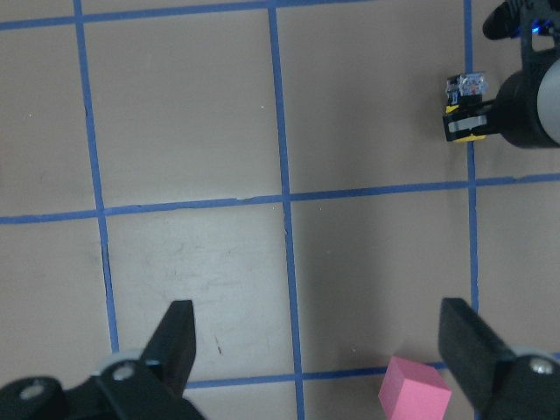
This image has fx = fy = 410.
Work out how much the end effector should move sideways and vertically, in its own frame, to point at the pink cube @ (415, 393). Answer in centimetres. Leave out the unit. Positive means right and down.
(13.4, 24.2)

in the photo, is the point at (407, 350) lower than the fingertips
yes

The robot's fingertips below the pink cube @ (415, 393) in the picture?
no

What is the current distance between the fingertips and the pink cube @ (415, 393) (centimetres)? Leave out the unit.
39.5

